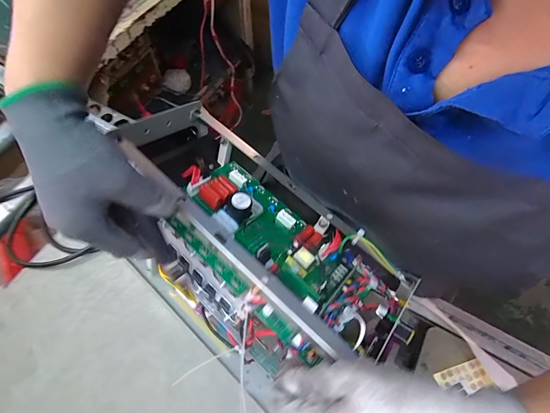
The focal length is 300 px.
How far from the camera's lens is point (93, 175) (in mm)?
208

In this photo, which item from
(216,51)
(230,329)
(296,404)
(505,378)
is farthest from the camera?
(216,51)

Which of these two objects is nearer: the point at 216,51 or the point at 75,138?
the point at 75,138

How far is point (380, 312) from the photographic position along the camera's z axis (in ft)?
1.011

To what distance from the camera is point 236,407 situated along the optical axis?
43.7 centimetres

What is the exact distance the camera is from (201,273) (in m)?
0.363

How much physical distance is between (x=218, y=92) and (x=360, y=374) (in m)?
1.454

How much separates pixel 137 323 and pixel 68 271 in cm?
14.9

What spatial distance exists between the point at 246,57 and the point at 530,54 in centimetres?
143.4

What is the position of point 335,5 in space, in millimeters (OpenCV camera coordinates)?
(38, -127, 193)

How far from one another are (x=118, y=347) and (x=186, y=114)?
0.372 metres

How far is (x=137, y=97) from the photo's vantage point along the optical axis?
1.148m

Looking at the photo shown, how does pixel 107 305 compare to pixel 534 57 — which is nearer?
pixel 534 57

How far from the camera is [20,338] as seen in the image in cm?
47.6

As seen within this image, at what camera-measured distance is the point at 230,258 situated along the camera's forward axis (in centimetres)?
26.9

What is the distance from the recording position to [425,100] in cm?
19.3

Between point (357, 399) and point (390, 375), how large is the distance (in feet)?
0.083

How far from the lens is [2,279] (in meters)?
0.668

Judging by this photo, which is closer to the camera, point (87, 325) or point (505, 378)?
point (505, 378)

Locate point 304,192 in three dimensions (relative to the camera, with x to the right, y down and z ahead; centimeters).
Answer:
(3.3, -1.6, 34.0)

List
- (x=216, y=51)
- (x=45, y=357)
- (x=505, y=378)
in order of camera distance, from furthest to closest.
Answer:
(x=216, y=51), (x=45, y=357), (x=505, y=378)

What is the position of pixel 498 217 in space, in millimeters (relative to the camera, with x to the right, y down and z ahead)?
(140, 7, 192)

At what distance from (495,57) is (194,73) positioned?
128.4 centimetres
